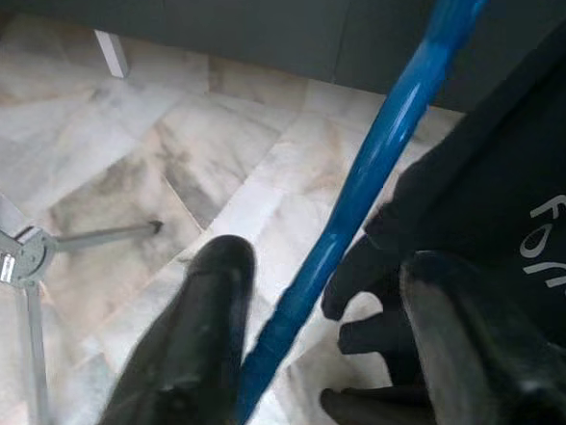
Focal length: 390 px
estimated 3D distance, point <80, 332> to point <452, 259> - 82.8 cm
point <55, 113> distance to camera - 103.4 cm
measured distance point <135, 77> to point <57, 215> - 46.4 cm
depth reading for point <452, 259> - 8.7 cm
